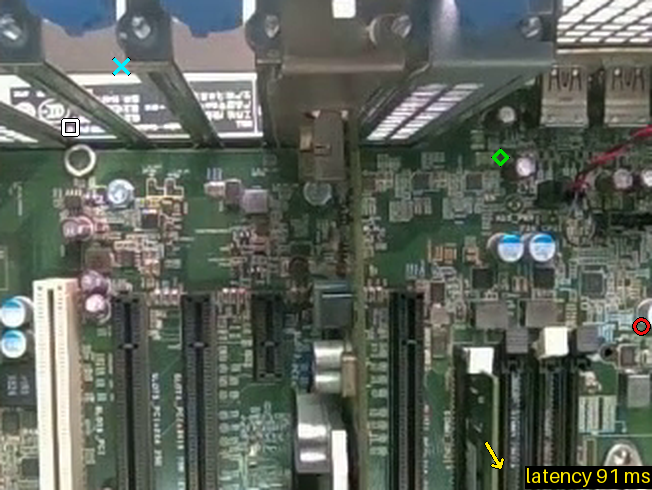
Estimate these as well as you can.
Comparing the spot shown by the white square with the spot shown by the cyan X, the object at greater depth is the spot shown by the white square.
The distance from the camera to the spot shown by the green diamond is 23.4 cm.
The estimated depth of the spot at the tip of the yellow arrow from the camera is 23.4 cm.
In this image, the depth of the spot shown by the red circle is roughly 23.7 cm.
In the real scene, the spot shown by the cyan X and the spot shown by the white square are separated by 7.1 cm, point to point.
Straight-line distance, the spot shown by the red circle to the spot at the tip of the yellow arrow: 6.0 cm.
